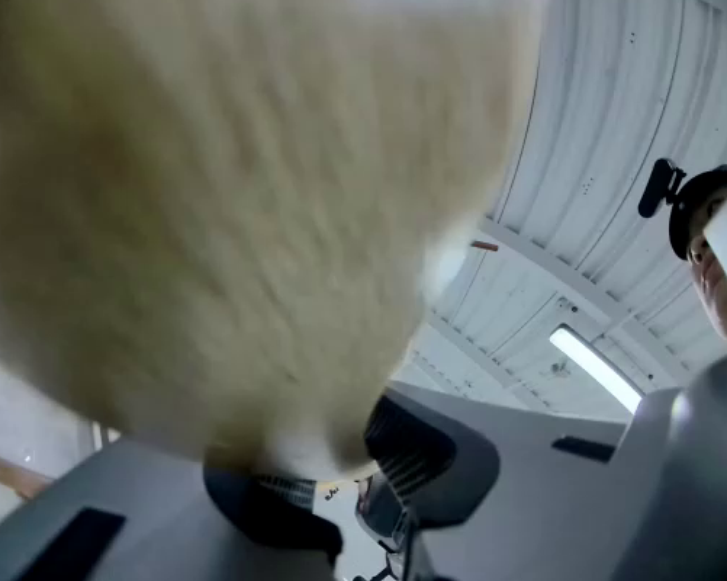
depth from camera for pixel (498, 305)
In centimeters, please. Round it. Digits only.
225
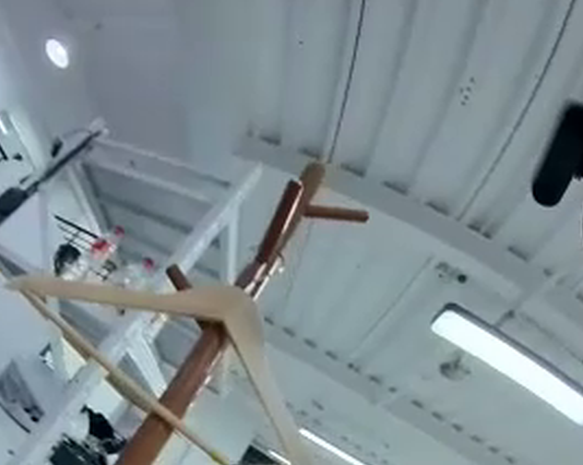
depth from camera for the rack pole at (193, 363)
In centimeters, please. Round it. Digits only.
29
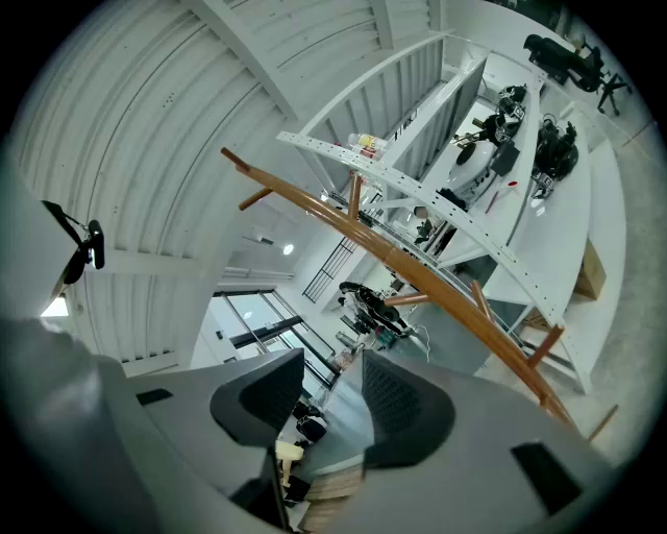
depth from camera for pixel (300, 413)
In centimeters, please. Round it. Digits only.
232
